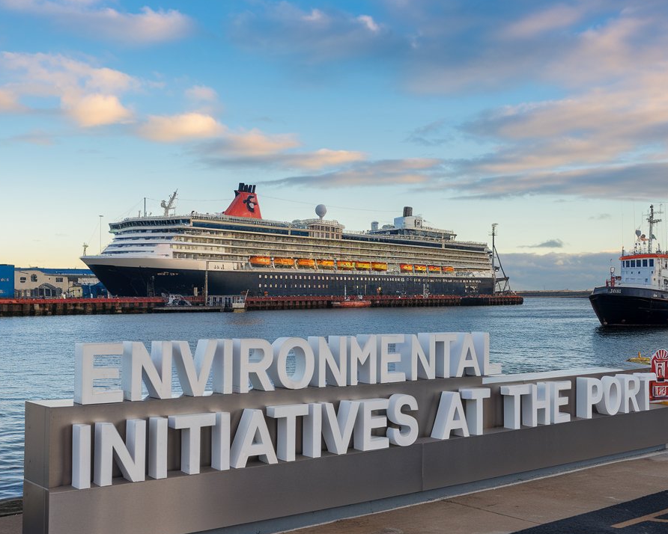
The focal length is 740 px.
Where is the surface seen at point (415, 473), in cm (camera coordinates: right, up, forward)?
(86, -217, 770)

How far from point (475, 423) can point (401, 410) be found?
39.6 inches

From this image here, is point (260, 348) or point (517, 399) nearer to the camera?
point (260, 348)

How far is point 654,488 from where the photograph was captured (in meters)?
8.36

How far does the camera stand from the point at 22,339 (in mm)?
52842

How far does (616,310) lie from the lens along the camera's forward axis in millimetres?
68455

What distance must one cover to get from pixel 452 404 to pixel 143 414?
11.2ft

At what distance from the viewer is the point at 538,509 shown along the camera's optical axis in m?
7.49

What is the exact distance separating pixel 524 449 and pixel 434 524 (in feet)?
7.27

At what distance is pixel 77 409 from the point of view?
5.83 metres

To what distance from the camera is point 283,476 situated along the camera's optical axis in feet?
22.1

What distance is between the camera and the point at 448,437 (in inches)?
315

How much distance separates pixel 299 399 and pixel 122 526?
6.77 feet

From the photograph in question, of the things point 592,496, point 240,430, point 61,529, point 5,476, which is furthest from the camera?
point 5,476

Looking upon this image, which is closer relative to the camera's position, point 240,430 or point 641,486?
point 240,430

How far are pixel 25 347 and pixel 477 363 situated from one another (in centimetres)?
4355

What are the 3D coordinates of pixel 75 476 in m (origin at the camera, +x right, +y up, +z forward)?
(-2.01, -1.64, 5.70)

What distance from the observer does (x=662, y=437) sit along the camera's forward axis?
1046cm

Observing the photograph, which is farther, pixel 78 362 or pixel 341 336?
pixel 341 336

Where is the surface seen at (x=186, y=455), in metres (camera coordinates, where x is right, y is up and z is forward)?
(-1.26, -1.61, 6.26)

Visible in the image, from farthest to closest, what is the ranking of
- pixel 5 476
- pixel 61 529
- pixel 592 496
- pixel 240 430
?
1. pixel 5 476
2. pixel 592 496
3. pixel 240 430
4. pixel 61 529

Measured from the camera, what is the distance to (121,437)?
239 inches

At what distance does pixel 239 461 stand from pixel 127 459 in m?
1.00
